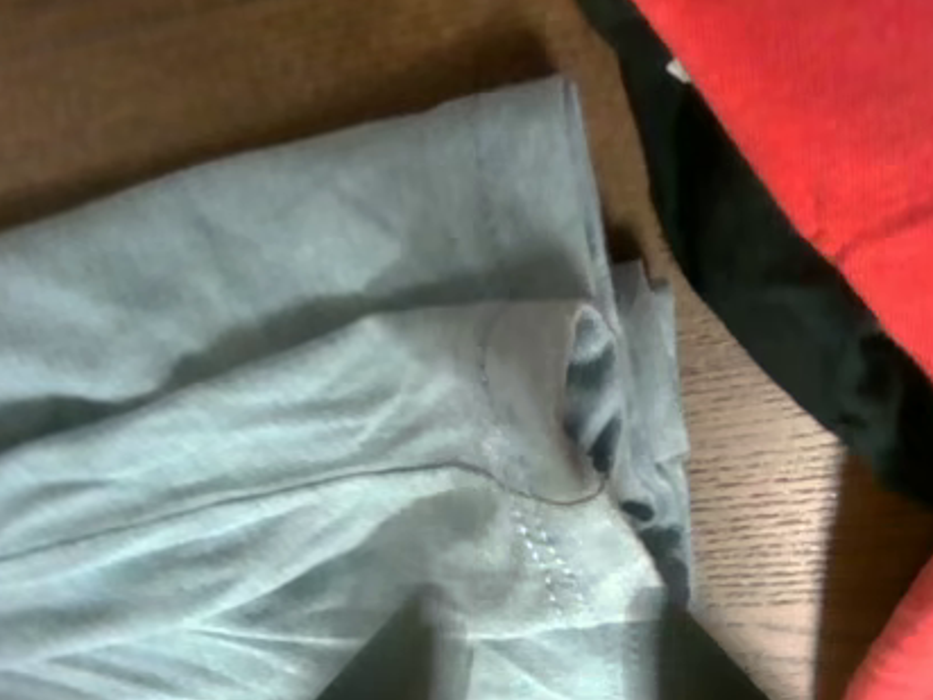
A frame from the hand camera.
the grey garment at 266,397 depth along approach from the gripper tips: 0.046 metres
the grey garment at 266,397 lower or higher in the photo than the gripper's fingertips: higher
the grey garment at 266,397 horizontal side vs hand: left
